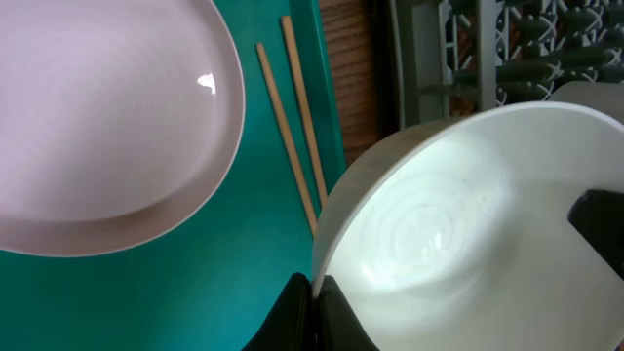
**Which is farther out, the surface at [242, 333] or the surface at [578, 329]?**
surface at [242, 333]

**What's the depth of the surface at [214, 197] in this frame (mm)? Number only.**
223

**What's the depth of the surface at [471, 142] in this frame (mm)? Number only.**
117

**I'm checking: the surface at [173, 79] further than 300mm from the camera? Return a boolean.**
false

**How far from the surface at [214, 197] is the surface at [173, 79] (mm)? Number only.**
82

